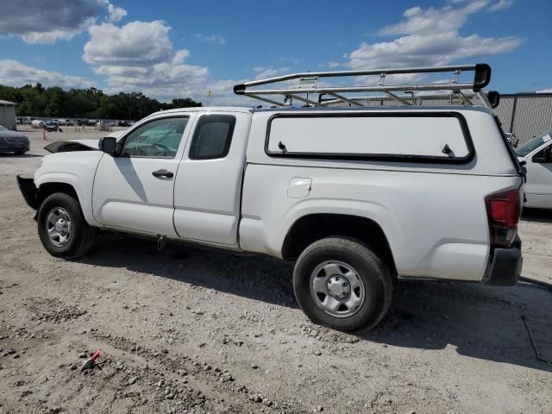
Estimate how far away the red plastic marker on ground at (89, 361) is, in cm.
312.6
